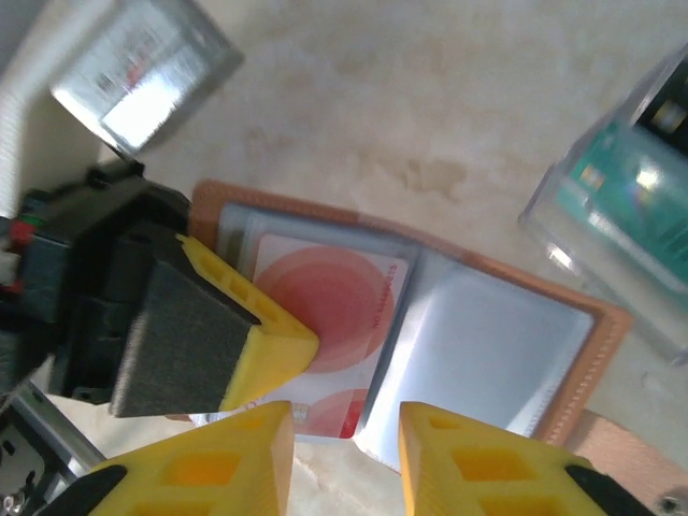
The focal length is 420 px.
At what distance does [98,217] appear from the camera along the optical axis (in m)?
0.117

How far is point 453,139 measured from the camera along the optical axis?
270 mm

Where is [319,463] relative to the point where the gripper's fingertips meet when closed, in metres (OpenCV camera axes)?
(-0.015, 0.083, 0.155)

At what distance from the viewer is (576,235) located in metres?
0.231

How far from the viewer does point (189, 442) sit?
0.071 meters

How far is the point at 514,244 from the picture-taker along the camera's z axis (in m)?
0.241

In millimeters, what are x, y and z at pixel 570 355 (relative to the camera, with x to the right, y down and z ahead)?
(78, 32, 144)

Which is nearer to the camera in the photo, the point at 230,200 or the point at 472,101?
the point at 230,200

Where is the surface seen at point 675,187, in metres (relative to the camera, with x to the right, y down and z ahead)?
(0.137, -0.031, 0.172)

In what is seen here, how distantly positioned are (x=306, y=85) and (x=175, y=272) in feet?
0.806

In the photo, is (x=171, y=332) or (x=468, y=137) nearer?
(x=171, y=332)

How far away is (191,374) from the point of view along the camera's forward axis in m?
0.130

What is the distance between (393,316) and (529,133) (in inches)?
6.46

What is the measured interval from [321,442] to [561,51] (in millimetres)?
264

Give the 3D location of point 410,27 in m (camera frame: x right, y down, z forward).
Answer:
(0.047, -0.169, 0.302)

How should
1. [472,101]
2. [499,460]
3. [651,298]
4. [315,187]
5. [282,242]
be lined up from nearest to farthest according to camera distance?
[499,460], [282,242], [651,298], [472,101], [315,187]

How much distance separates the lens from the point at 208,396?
13.4 centimetres

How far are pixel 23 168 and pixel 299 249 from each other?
81 mm

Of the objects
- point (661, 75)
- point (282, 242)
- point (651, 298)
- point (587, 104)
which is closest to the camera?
point (282, 242)

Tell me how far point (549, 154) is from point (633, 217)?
0.223 feet

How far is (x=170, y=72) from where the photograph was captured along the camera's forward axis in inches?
4.00

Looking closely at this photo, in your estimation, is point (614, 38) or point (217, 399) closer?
point (217, 399)

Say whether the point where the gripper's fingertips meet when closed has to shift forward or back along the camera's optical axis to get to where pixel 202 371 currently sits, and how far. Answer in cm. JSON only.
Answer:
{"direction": "forward", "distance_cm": 3.7}

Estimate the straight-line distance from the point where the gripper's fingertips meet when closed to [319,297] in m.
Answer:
0.066

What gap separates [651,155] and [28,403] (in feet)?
1.472

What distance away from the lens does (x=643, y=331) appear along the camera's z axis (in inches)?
8.25

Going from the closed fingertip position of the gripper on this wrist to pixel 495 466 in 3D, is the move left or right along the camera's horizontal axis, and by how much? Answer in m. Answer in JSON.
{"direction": "right", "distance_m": 0.025}
